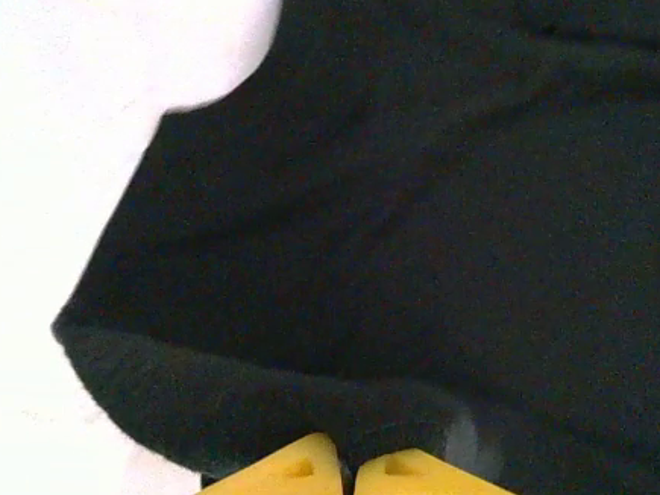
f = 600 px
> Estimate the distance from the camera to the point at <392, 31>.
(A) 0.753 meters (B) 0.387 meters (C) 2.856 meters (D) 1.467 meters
B
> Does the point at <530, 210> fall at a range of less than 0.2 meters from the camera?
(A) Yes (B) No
B
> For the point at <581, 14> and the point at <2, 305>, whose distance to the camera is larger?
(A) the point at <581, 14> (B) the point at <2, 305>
A
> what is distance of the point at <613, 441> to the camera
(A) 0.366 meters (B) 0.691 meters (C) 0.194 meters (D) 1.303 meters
A
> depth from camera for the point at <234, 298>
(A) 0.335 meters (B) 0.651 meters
A
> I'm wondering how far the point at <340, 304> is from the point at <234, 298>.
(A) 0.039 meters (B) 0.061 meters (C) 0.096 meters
B
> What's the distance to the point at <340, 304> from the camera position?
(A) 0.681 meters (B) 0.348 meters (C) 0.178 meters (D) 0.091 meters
B
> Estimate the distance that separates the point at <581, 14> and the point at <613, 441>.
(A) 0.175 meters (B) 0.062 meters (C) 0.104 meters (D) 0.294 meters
D
